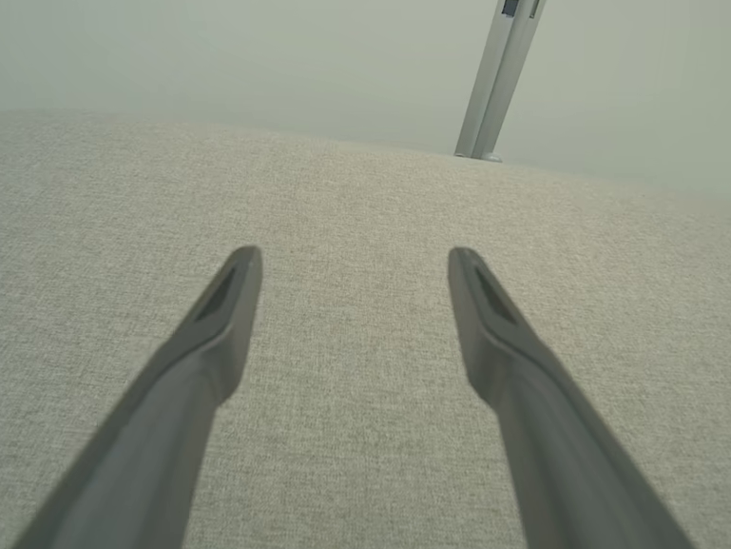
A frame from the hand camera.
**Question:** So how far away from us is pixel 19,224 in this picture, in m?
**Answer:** Approx. 0.269 metres.

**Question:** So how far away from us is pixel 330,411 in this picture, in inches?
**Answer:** Approx. 8.3 inches.

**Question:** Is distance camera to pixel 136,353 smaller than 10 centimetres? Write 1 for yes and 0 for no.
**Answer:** 0

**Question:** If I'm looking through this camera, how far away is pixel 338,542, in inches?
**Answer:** Approx. 7.0 inches.

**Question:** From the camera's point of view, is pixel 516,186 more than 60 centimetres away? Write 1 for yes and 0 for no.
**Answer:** 0

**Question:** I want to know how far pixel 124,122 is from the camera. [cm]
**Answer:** Approx. 41.0 centimetres.

